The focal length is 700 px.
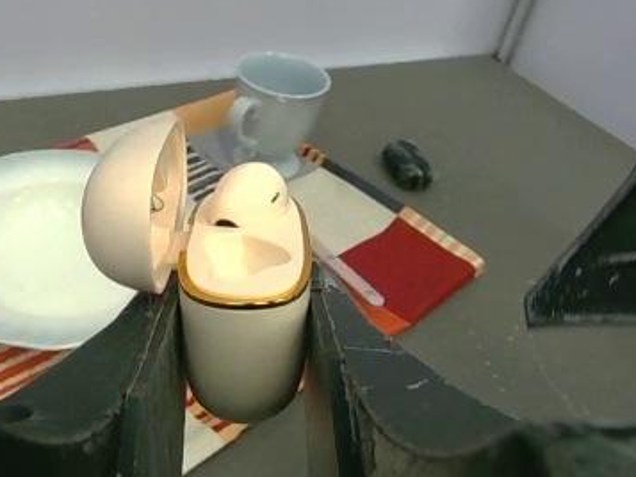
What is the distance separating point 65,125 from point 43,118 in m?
0.023

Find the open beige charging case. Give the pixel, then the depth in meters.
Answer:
[243, 299], 0.116 meters

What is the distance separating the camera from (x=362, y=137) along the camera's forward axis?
0.752 m

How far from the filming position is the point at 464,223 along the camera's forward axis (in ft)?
2.184

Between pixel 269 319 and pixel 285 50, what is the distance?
774 millimetres

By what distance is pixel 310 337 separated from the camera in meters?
0.122

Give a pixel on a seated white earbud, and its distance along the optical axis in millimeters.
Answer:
(243, 205), 135 millimeters

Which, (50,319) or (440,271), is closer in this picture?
(50,319)

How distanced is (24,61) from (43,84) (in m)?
0.034

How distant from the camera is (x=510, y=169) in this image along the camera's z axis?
2.516 ft

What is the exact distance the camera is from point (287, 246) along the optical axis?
5.11 inches

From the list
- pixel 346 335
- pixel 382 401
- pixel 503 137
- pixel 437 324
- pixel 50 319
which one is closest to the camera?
pixel 382 401

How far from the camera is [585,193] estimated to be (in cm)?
76.2

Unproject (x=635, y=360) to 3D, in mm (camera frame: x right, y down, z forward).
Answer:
(243, 93, 570)

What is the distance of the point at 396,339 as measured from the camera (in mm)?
528

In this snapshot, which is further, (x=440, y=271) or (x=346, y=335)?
(x=440, y=271)

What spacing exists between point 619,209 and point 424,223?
0.351m

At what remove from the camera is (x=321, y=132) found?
743 millimetres

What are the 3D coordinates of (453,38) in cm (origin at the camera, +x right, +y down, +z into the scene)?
(19.2, -28.7, 100.4)
